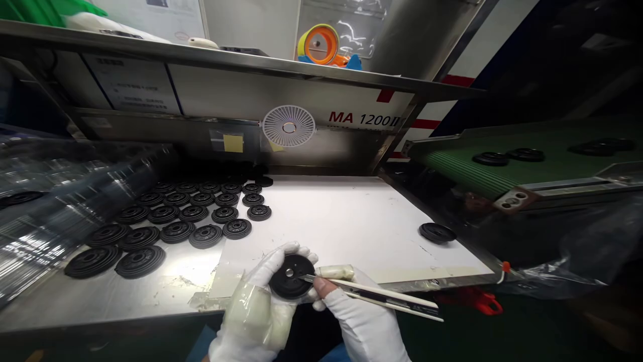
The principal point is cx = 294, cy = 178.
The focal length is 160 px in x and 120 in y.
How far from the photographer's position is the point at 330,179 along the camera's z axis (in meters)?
0.63

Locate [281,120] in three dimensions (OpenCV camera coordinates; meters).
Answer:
(-0.035, -0.211, 0.431)

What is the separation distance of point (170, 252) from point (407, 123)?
0.85 m

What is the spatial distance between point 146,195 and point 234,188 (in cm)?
22.2

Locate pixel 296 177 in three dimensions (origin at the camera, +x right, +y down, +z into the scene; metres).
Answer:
(0.007, -0.004, 0.616)

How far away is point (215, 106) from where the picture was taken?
2.167 feet

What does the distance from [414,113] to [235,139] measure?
2.152ft

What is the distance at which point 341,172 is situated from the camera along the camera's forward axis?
48.13 inches

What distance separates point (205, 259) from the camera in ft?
0.98

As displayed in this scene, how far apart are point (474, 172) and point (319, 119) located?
1.704 ft

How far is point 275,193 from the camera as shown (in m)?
0.51

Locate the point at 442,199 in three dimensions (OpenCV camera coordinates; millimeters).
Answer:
(772, 142, 817)

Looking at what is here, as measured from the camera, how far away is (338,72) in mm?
312

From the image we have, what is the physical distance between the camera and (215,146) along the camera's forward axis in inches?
23.79

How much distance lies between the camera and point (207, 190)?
47.4 cm

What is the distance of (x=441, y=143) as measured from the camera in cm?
62.9

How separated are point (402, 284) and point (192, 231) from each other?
0.44 m

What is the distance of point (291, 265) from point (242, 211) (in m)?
0.23
